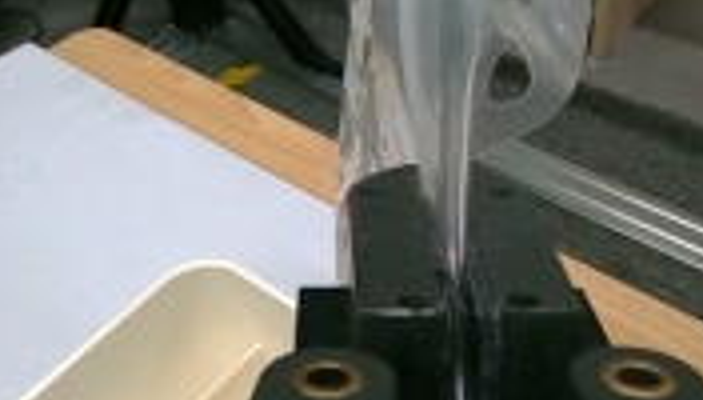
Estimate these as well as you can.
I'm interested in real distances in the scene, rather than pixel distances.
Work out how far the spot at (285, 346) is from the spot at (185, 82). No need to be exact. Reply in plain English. Straight-line distance, the spot at (285, 346) to the spot at (185, 82): 13 inches.
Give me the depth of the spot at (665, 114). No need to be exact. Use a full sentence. From where the picture was taken, the spot at (665, 114) is about 58 inches away.
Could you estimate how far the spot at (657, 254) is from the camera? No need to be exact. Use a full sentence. Along the camera's viewing axis, the spot at (657, 254) is 50 inches out.
